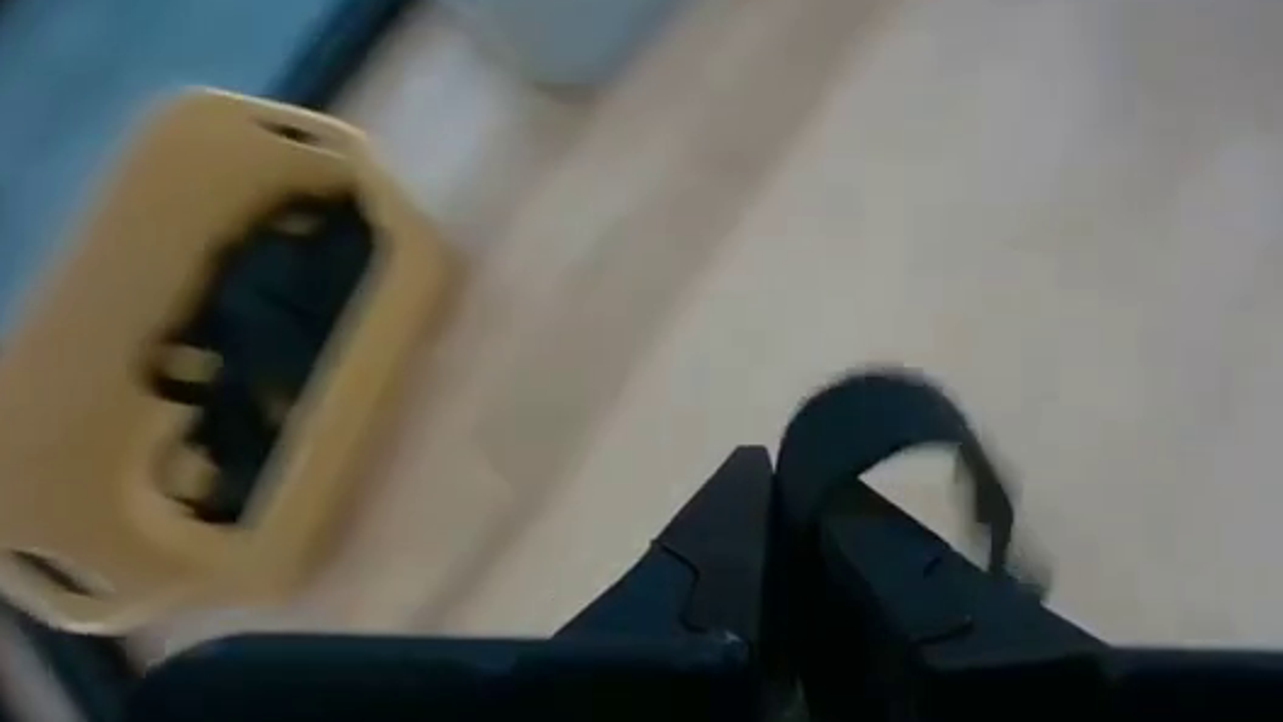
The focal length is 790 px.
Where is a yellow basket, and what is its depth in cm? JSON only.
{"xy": [57, 521], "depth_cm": 31.2}
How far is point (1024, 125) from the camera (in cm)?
30.7
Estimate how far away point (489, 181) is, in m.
0.364
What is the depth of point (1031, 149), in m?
0.303
